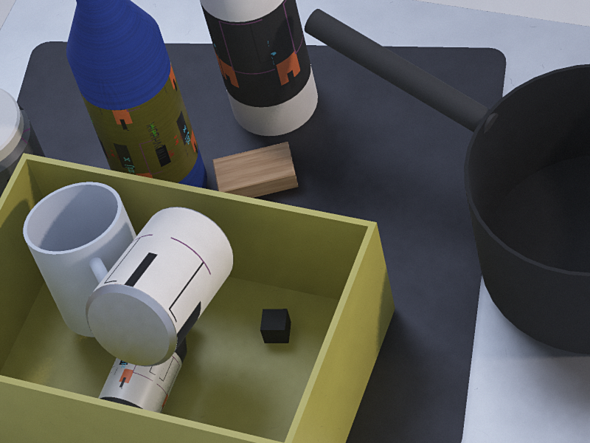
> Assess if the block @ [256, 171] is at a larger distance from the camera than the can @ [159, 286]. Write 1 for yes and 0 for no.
1
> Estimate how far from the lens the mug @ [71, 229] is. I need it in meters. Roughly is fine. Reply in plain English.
I'd estimate 1.5 metres.
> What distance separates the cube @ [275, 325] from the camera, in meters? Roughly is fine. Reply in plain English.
It's about 1.5 metres away.
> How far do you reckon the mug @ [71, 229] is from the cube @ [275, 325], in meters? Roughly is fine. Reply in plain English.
About 0.2 metres, straight-line.
